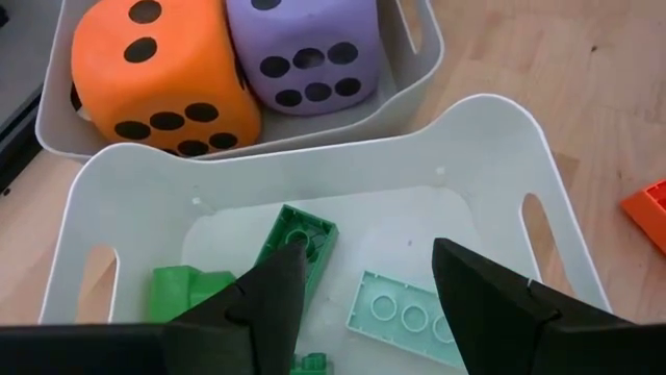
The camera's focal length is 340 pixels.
How far are point [21, 261] and the white plastic tray located at [489, 135] from each other?

Somewhere around 29.2 cm.

At what distance from the camera does the white plastic tray located at [489, 135] appear?

About 14.9 cm.

I want to know how far point [510, 155] is from point [510, 194].

Somewhere around 1.9 cm.

In terms of depth, which comes first from the camera: point [510, 194] or point [21, 261]?

It looks like point [510, 194] is nearer.

What is the distance between the camera and point [127, 132]?

It's roughly 17.7 cm from the lens.

